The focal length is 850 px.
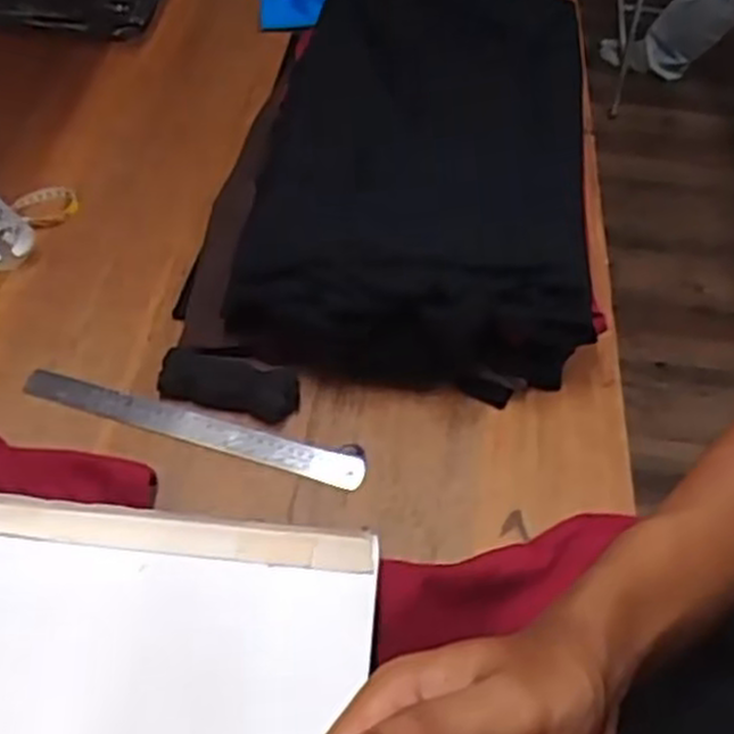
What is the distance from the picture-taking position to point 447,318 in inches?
29.47

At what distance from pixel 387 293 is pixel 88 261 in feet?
1.15

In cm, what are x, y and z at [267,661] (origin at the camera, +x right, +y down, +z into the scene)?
(-5.8, 17.4, 54.5)

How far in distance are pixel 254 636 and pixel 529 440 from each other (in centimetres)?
36.0

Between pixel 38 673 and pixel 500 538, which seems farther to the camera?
pixel 500 538

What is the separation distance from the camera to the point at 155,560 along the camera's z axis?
1.869ft

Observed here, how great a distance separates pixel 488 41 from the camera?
97.2 cm

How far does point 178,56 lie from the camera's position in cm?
109.6

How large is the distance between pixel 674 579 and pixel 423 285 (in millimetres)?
423

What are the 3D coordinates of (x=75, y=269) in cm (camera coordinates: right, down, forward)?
(-30.1, -10.6, 89.9)

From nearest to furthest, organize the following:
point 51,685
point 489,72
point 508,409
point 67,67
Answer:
point 51,685 → point 508,409 → point 489,72 → point 67,67

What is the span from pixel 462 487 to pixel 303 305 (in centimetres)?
21.8

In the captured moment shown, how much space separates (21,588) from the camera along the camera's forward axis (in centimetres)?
55.4

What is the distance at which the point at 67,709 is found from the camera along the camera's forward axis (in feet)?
1.73

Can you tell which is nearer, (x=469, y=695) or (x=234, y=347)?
(x=469, y=695)

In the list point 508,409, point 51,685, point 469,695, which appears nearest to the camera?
point 469,695

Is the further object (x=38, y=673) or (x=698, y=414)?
(x=698, y=414)

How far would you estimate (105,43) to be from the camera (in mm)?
1089

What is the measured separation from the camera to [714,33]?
7.331 ft

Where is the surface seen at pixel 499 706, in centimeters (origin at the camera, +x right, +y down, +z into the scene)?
(4.3, 10.5, 28.3)

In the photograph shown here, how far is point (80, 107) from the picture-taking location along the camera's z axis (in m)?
1.07

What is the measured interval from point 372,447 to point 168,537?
10.26 inches

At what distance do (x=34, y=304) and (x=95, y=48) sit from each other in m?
0.42
